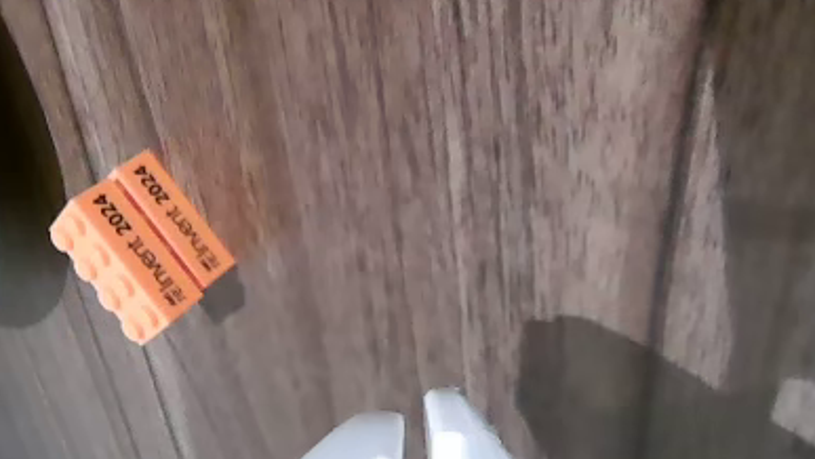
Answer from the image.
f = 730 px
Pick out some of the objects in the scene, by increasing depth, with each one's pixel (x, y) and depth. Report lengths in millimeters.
- orange toy brick: [133, 272]; 159 mm
- orange toy brick: [148, 184]; 173 mm

